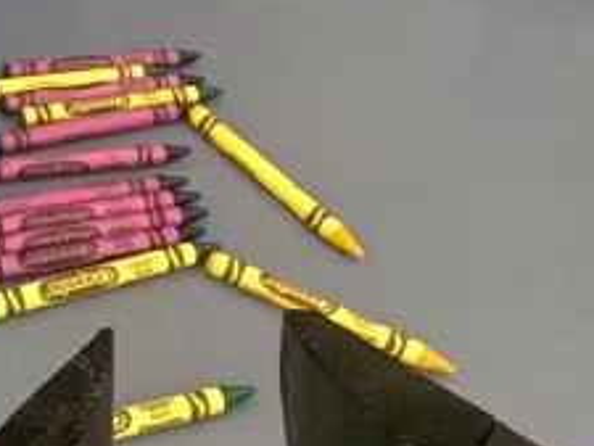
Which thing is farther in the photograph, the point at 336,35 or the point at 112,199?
the point at 336,35

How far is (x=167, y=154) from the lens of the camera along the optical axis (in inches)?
13.18

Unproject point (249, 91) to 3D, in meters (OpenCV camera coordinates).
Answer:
(-0.022, -0.059, 0.384)

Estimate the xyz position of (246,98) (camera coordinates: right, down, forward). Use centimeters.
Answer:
(-2.3, -5.5, 38.0)

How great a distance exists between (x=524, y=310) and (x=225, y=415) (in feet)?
0.43

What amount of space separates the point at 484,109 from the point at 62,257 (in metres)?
0.23

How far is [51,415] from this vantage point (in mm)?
72

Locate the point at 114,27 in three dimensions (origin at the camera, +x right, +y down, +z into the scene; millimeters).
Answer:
(-84, -90, 386)

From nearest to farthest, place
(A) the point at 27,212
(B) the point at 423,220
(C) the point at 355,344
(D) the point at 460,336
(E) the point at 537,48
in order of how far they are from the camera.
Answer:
1. (C) the point at 355,344
2. (A) the point at 27,212
3. (D) the point at 460,336
4. (B) the point at 423,220
5. (E) the point at 537,48

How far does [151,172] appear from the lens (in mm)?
334

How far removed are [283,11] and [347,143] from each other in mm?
91

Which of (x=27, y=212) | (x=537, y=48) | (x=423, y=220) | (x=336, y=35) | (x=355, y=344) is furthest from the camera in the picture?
(x=537, y=48)

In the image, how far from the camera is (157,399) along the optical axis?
270 mm

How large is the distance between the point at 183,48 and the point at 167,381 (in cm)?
17.4

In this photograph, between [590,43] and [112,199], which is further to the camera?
[590,43]

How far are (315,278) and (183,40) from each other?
139 millimetres

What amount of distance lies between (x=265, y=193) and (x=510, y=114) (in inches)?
5.66

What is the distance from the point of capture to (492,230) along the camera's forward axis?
373 millimetres

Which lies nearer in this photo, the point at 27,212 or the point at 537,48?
the point at 27,212

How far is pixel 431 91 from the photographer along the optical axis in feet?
1.39

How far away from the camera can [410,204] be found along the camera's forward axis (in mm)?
367

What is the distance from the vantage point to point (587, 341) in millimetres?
348

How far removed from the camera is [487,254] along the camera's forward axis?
1.189 ft
